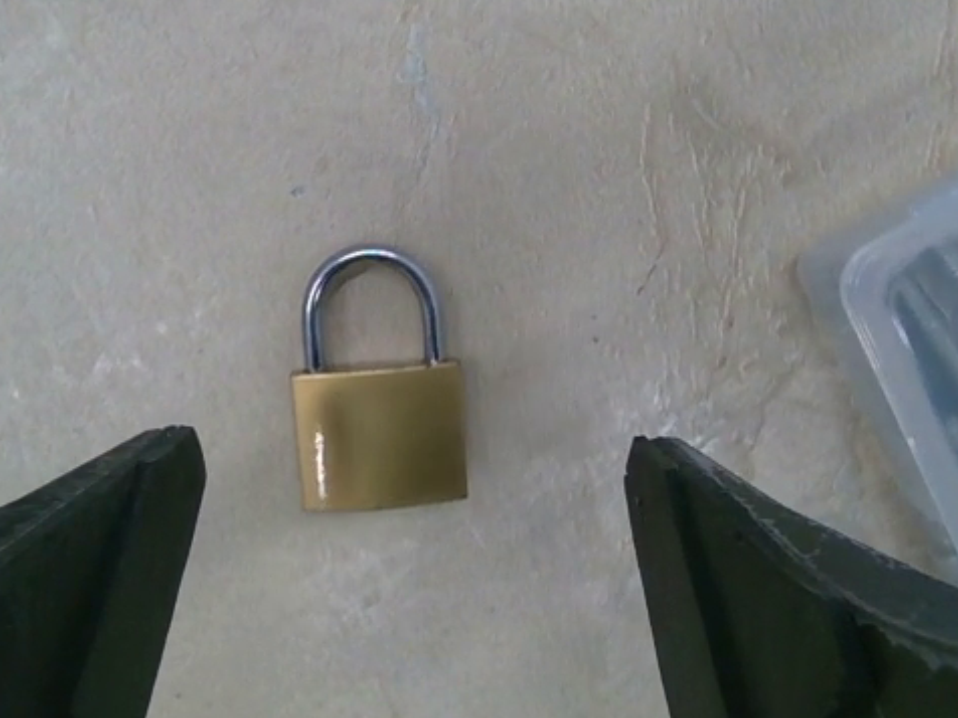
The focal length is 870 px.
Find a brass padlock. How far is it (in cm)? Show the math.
Position in the image: (383, 453)
Endpoints: (366, 245), (387, 508)
Apparent size = √((387 - 366)² + (508 - 245)²) = 264 px
Real size ≈ 5.7 cm
Depth = focal length × real size / apparent size = 870 × 5.7 / 264 = 18.8 cm
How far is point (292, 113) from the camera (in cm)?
18.7
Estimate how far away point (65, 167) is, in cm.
18.7
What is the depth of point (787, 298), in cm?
19.8
